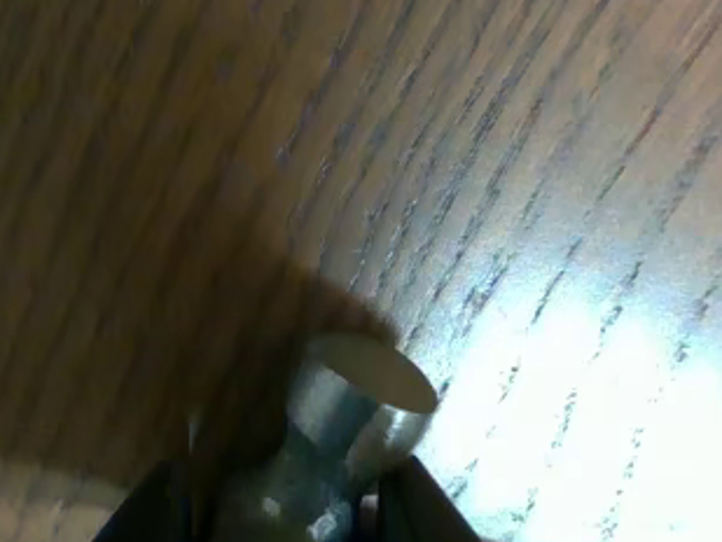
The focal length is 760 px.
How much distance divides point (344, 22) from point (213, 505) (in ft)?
0.195

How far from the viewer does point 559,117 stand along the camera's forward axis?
88mm

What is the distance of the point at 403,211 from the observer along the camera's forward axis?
89 mm

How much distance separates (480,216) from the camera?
0.298 ft

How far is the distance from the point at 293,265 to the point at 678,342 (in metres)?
0.050

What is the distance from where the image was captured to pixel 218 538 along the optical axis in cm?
8.9

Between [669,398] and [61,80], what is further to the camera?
[669,398]

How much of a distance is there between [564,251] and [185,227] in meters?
0.045

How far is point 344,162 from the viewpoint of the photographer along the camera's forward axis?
0.087 m

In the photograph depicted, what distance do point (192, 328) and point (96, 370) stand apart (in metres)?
0.013

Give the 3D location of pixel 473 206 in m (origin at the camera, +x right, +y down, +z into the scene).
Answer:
(0.013, -0.008, 0.090)

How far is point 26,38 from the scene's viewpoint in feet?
0.253

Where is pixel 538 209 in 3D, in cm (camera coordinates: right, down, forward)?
(2.0, -0.7, 9.1)

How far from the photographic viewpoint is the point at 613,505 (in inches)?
4.24

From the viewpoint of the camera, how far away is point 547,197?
9.1 centimetres

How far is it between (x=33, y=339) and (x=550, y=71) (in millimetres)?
68

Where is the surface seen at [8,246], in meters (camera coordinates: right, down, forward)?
(-0.041, -0.003, 0.085)

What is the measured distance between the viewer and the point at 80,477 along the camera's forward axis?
3.81 inches

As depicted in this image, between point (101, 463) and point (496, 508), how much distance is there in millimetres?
53
